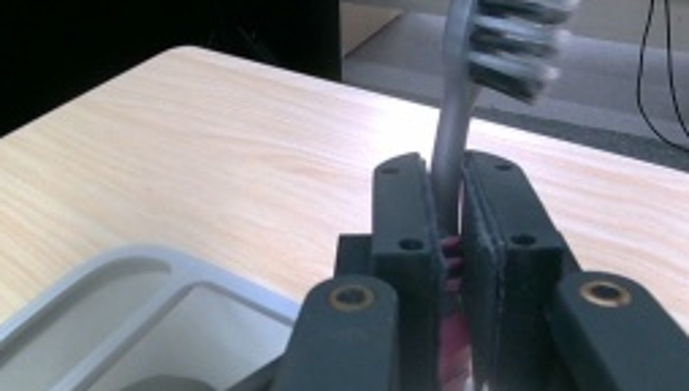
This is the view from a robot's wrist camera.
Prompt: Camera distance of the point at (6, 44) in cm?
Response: about 117.6 cm

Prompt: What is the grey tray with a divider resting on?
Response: The light wooden table

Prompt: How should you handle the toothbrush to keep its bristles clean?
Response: Hold it by the handle and keep the bristles from touching other surfaces.

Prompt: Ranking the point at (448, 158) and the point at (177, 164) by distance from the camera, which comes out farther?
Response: the point at (177, 164)

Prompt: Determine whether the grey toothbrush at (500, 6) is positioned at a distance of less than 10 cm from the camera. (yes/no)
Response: yes

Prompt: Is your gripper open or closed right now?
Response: It is closed, with its jaws gripping a handle.

